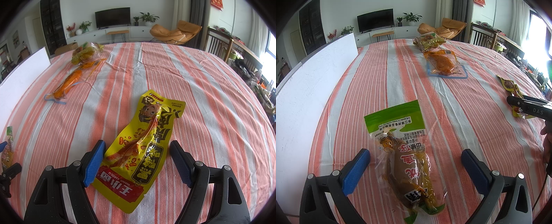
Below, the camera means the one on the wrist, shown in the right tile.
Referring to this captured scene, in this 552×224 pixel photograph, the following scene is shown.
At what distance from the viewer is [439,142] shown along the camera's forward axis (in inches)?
4.55

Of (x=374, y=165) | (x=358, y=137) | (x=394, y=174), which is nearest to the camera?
(x=394, y=174)

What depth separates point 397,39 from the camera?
398mm

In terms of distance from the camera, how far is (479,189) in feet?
0.177

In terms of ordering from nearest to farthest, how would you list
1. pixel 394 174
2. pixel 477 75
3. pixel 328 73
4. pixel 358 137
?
pixel 394 174
pixel 358 137
pixel 328 73
pixel 477 75

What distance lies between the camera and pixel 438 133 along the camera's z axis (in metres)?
0.124

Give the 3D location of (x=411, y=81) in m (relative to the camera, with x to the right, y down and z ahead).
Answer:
(-0.005, -0.055, 0.191)

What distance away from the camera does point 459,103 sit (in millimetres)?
157

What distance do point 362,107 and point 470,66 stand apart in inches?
10.92

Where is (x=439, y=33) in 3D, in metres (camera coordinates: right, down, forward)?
(0.401, -1.285, 1.353)

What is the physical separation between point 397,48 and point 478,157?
0.383 m

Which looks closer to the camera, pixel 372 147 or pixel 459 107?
pixel 372 147

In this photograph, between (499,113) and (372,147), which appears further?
(499,113)

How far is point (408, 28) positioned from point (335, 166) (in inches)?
108.03

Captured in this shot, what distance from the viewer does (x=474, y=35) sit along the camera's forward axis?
1527 mm

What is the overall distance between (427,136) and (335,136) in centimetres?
12.8

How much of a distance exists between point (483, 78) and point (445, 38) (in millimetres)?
1627

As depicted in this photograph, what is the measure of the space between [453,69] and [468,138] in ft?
0.475

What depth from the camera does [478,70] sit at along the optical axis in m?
0.234

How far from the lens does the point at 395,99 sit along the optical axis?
0.161 metres

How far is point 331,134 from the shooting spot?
0.402 ft

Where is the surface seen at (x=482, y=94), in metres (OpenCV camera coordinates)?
(0.131, -0.036, 0.173)
